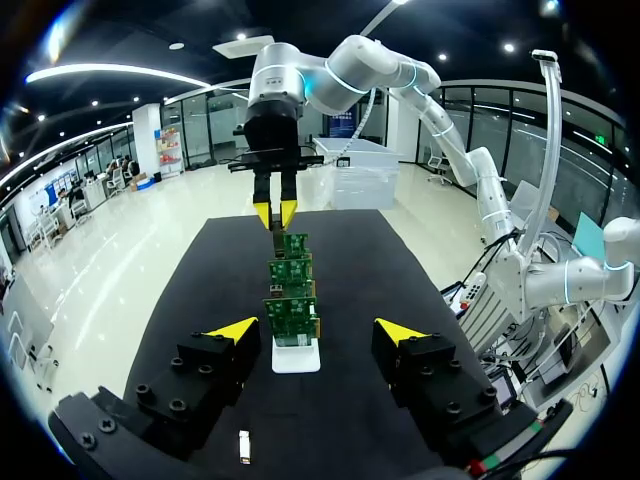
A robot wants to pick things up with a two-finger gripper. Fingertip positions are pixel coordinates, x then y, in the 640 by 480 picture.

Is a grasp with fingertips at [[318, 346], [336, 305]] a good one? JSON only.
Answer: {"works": false, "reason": "misses"}

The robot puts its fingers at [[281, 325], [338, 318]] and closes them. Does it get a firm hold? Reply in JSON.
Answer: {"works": false, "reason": "slips"}

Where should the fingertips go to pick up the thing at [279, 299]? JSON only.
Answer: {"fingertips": [[263, 308], [318, 304]]}

